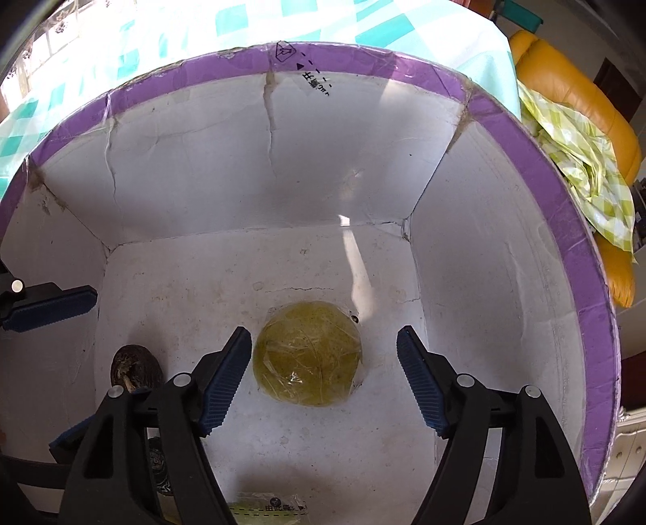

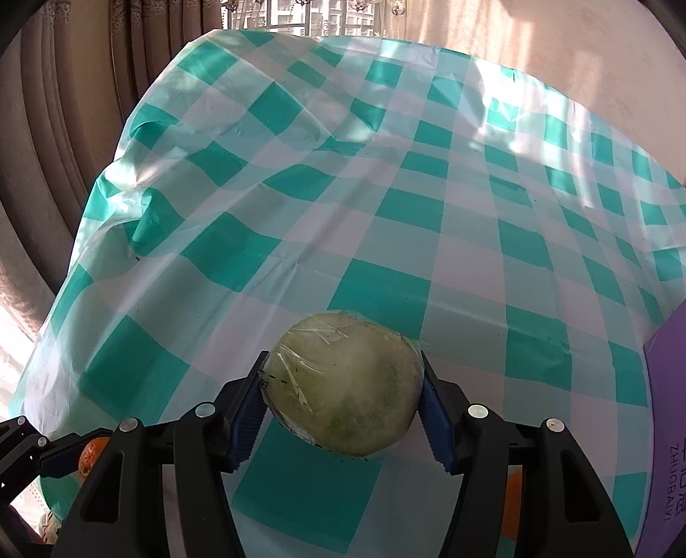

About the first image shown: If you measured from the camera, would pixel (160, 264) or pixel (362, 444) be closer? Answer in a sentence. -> That would be pixel (362, 444).
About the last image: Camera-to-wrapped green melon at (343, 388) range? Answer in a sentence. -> The wrapped green melon at (343, 388) sits about 3.7 inches away.
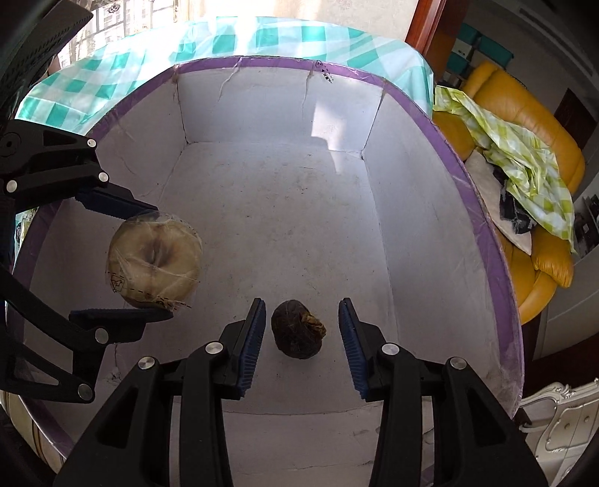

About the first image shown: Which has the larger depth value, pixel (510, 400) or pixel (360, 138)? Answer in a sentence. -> The farther one is pixel (360, 138).
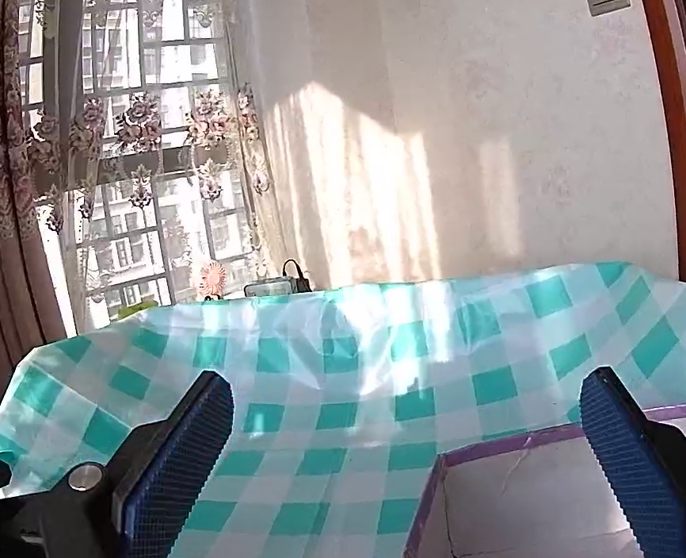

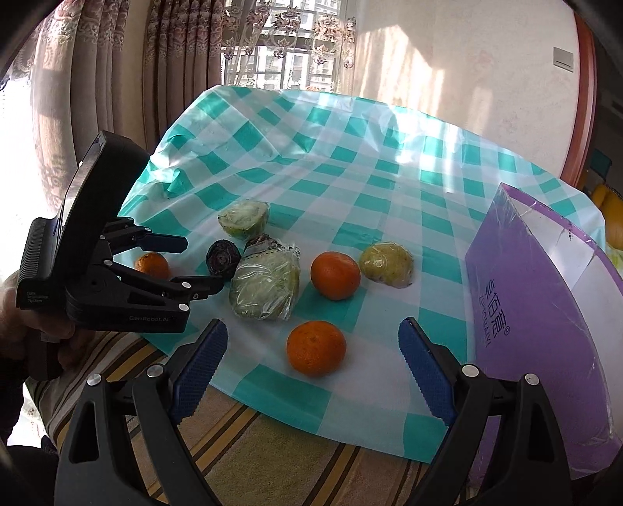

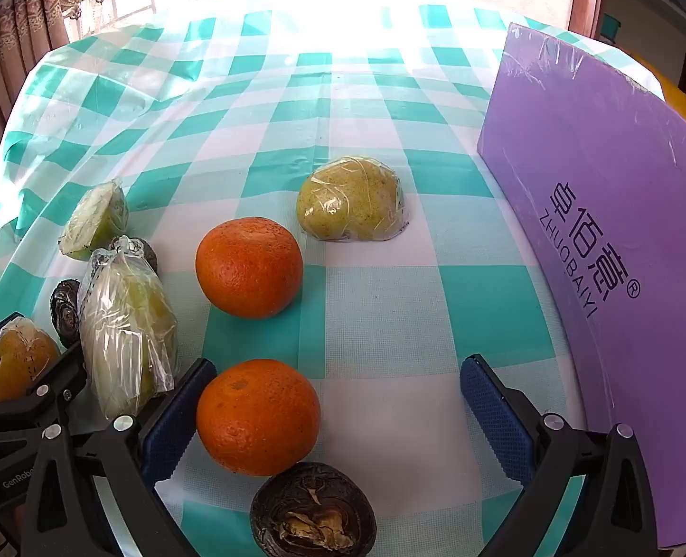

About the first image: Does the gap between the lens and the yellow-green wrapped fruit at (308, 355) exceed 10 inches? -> No.
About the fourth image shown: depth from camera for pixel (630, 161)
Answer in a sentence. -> It's about 29.6 inches away.
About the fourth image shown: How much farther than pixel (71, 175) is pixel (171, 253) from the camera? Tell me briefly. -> Looks like 12.7 inches.
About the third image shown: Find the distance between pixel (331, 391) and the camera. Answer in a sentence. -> It's roughly 5.8 inches from the lens.
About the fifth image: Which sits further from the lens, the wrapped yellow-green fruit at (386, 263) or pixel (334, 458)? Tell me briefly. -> the wrapped yellow-green fruit at (386, 263)
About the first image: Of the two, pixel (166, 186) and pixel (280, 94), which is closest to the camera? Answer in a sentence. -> Pixel (280, 94) is in front.
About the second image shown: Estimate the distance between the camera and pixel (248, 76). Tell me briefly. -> Around 10.0 inches.
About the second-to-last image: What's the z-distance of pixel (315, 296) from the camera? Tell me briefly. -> Somewhere near 8.7 inches.
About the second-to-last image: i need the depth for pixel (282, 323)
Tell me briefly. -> Estimated at 7.6 inches.
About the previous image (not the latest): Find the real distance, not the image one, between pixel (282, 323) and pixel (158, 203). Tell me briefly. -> Estimated: 11.3 inches.
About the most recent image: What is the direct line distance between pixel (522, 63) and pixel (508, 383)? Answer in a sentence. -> They're about 7.3 inches apart.
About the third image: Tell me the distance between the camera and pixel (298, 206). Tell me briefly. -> About 9.0 inches.
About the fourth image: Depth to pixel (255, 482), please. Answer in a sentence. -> The camera is 21.9 inches from pixel (255, 482).
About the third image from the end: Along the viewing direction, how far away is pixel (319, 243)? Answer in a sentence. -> It's 53.0 inches away.
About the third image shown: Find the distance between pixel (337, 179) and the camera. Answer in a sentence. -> It's about 10.1 inches away.
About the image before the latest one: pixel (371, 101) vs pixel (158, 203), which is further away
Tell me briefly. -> Pixel (371, 101), I'd say.
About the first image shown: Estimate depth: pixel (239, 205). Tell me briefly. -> Approximately 5.6 inches.
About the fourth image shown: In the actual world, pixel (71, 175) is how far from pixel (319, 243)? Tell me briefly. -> Approximately 29.8 inches.
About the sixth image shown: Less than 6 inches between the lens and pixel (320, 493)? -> Yes.
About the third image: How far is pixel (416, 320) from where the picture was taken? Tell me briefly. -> 6.0 inches, roughly.
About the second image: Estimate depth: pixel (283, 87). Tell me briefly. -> 11.2 inches, roughly.
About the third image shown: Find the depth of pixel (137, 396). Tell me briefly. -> Looks like 1.9 inches.
